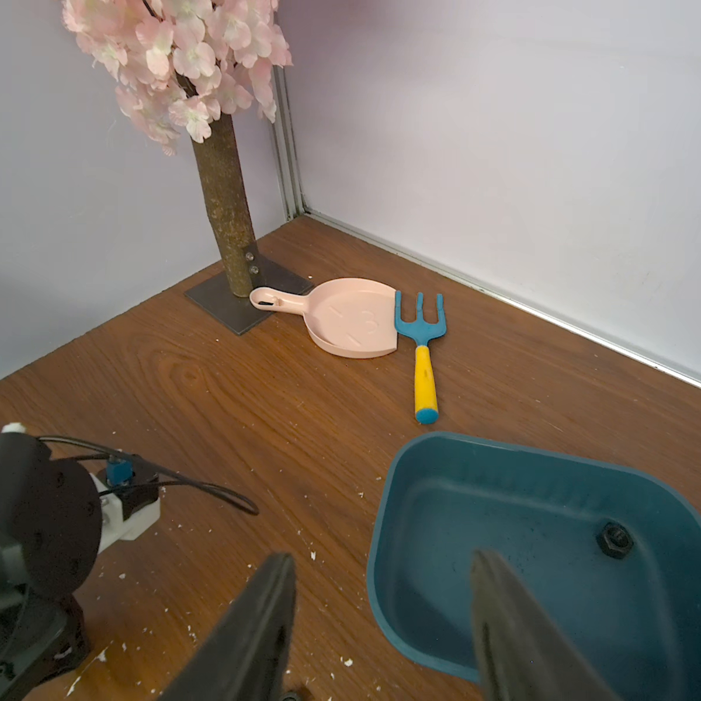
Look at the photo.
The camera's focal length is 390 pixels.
Q: Is the separation between the blossom tree and the tool tip below 1000mm? Answer yes or no.
A: yes
